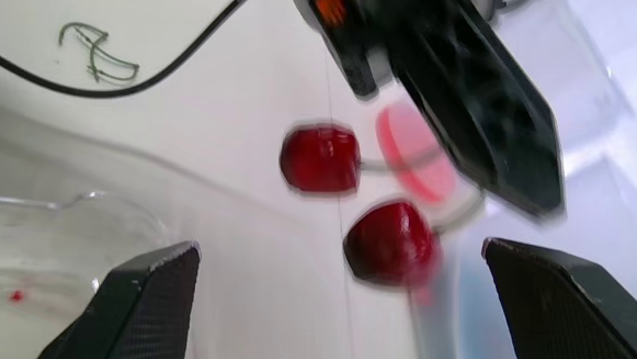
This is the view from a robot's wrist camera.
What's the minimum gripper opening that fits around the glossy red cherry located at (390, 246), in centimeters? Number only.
2.7
